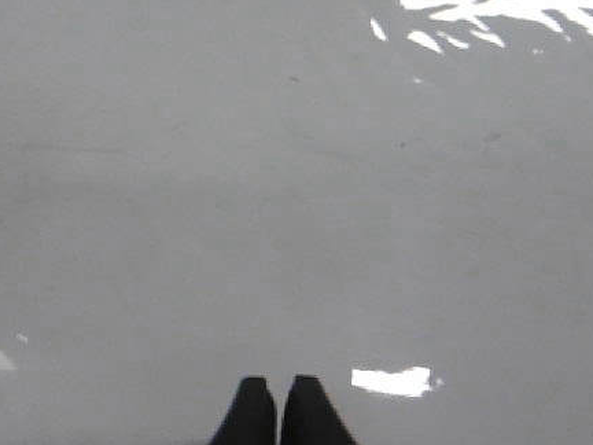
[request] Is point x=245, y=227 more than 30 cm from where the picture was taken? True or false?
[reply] false
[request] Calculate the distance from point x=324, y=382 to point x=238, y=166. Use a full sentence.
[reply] The direct distance between point x=324, y=382 and point x=238, y=166 works out to 5.6 cm.
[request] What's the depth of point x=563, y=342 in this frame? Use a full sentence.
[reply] Measured from the camera, point x=563, y=342 is 15.8 cm away.
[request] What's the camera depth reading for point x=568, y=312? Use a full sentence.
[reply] From the lens, point x=568, y=312 is about 15.9 cm away.
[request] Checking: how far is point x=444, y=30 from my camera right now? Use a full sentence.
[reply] Point x=444, y=30 appears at a camera distance of 16.8 cm.
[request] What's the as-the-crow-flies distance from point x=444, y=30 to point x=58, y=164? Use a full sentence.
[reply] Point x=58, y=164 lies at a distance from point x=444, y=30 of about 10.0 cm.
